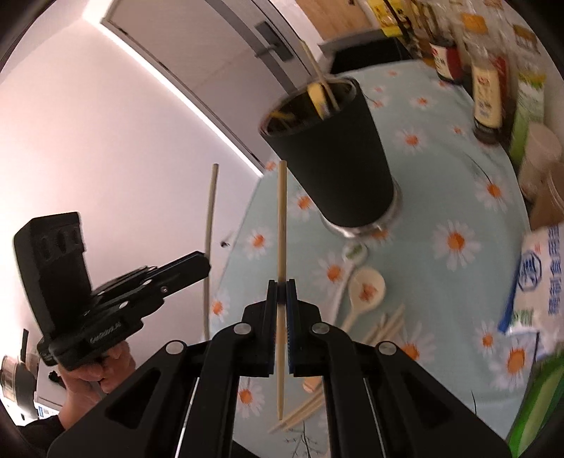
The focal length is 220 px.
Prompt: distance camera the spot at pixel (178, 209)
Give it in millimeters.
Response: 1377 mm

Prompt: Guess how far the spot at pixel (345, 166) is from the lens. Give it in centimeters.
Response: 17.9 cm

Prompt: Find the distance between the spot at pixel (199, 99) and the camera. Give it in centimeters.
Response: 127.2 cm

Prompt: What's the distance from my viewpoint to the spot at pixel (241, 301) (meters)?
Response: 0.318 m

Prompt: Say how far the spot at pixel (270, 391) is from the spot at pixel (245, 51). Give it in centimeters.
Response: 142.5 cm

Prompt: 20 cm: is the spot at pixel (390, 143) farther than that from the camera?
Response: Yes

